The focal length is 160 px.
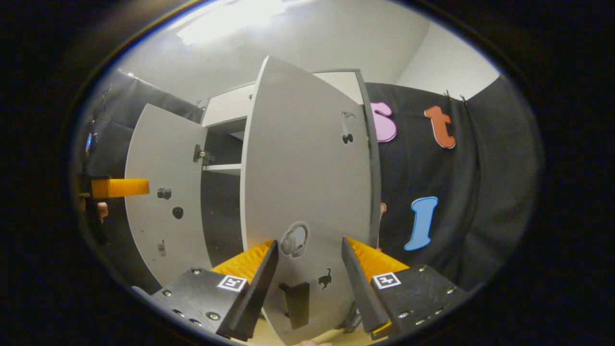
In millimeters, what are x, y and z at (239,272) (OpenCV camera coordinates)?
(-48, 76, 81)

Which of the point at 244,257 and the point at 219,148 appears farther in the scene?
the point at 219,148

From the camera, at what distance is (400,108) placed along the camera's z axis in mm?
601

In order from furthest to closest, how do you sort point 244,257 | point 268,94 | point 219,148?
point 219,148 → point 268,94 → point 244,257

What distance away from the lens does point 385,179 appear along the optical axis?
1.920 ft

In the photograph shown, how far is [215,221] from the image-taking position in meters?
0.483

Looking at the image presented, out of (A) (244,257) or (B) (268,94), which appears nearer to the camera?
(A) (244,257)

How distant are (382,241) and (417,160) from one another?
0.435 m

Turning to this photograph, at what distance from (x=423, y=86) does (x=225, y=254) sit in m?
2.219

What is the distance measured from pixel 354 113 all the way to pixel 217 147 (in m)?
0.491

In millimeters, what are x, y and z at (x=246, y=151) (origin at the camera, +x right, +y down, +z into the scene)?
(-59, -27, 136)

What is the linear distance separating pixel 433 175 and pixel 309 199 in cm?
67.5

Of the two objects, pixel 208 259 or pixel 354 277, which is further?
pixel 208 259

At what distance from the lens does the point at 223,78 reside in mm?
1323

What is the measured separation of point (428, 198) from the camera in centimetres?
54.1

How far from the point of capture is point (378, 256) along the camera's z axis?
10.1 cm

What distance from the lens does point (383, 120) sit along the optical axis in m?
0.609

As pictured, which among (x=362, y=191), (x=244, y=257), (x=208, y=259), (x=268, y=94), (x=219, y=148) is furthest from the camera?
(x=219, y=148)

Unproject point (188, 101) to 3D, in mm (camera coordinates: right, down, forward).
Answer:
(-1670, -1188, 1409)

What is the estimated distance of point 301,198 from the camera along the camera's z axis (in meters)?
0.176

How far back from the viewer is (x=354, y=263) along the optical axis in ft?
0.323

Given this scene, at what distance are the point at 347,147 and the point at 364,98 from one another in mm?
202

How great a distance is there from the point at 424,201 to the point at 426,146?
0.286 metres
